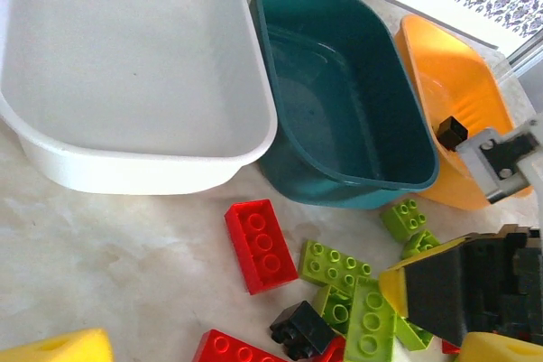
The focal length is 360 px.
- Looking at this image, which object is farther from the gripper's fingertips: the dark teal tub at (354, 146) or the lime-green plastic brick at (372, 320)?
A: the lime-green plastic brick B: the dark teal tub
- B
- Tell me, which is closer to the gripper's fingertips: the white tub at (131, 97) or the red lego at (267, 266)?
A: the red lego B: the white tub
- A
